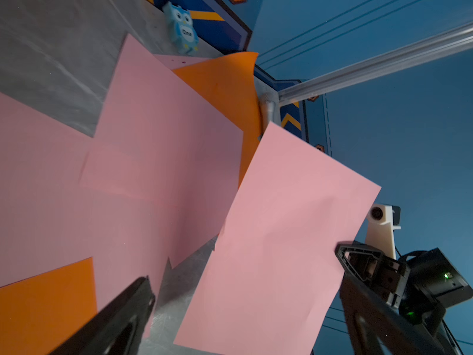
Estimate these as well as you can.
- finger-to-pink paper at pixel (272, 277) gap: 8.0 inches
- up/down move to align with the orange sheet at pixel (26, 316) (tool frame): down 4.2 inches
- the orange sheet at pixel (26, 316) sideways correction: left 8.2 inches
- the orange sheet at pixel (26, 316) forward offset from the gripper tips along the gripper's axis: 1.9 inches
